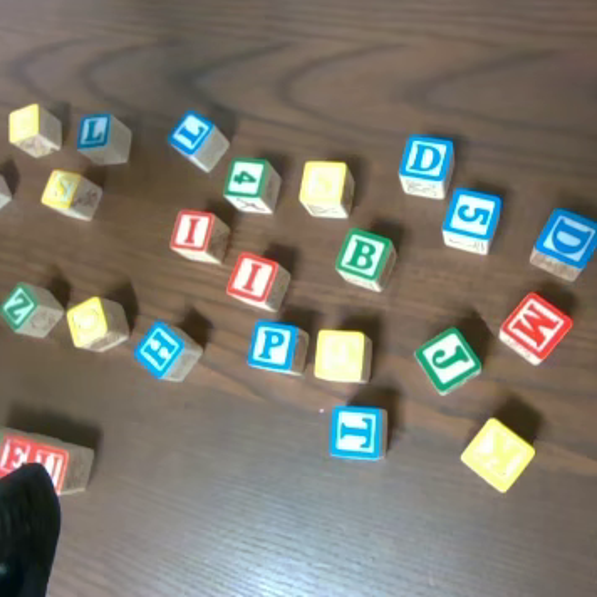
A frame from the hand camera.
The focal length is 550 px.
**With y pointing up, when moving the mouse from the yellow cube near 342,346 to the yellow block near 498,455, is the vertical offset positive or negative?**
Negative.

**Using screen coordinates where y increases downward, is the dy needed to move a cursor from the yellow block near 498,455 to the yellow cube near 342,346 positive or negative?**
Negative.

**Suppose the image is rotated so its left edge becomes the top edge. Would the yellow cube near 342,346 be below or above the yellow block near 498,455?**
Above.

